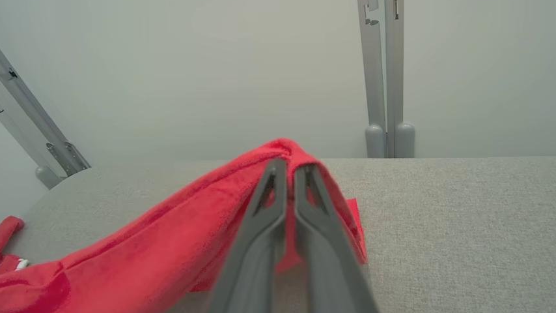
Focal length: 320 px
Is the separation between the spot at (484, 220) and the camera under 0.5 m? (yes/no)

yes

i need the depth for the spot at (472, 27)
I need it in m.

0.538 m

Identify the one closer to the camera: the spot at (107, 113) or the spot at (543, 188).

the spot at (543, 188)

What's the depth of the spot at (432, 197) in this frame in m?

0.382 m

Estimate how far from the lens the spot at (393, 306) is. I need it in m.

0.291 m

Report the depth value at the spot at (404, 179). I need it in m.

0.417 m

How far apart, point to point, are the spot at (393, 306) and the spot at (432, 197) in m?

0.148 m

